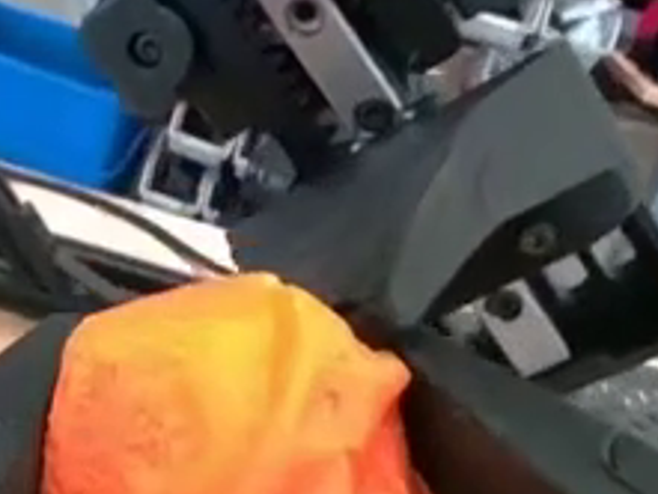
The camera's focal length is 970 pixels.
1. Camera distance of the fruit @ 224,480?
7.6 cm
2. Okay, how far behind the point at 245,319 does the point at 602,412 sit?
31.7 cm
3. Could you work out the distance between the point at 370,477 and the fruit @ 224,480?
1.3 cm
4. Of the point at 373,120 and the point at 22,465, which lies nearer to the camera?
The point at 22,465
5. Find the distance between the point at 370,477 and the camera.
8.2 cm
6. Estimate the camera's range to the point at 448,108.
14.7 cm
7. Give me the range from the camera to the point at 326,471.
7.9 cm
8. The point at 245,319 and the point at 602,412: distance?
33.9 cm
